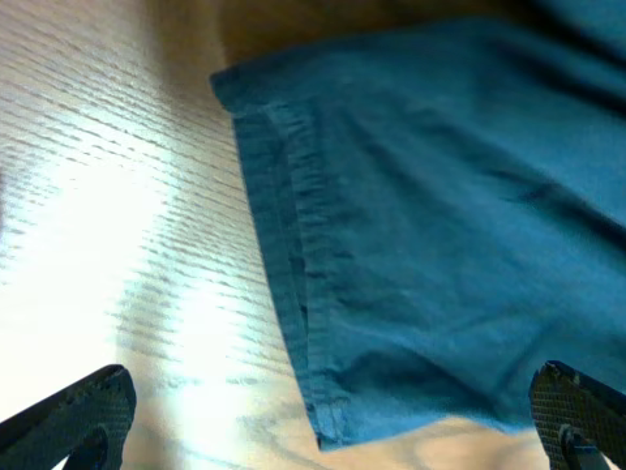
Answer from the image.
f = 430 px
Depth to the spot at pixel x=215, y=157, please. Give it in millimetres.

I'd say 179 mm.

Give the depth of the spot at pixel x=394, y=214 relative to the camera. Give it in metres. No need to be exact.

Its depth is about 0.21 m.

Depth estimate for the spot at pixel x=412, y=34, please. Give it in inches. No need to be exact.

Estimated at 7 in.

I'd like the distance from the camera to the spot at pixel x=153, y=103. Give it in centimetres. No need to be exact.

Depth: 16 cm.

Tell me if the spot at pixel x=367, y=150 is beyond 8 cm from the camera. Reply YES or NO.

YES

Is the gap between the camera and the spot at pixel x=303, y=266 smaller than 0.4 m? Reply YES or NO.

YES

